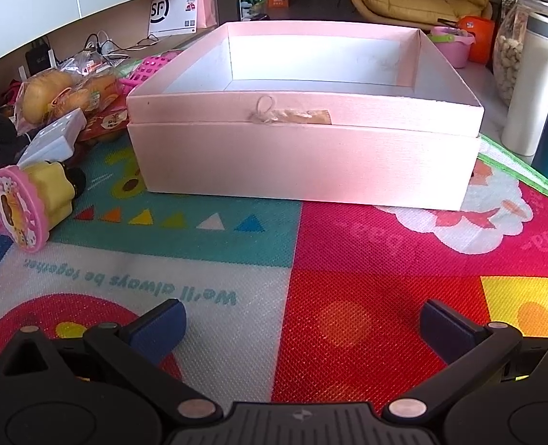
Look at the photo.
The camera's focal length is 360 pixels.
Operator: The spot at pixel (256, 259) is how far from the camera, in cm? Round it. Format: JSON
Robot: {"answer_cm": 18}
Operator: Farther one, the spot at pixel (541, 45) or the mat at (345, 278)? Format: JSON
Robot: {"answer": "spot at pixel (541, 45)"}
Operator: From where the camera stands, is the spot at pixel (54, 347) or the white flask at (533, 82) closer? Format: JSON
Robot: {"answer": "spot at pixel (54, 347)"}
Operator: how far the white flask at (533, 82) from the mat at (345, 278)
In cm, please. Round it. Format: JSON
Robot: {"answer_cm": 47}
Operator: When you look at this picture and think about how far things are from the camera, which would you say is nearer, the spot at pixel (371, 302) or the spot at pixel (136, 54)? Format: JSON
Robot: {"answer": "spot at pixel (371, 302)"}
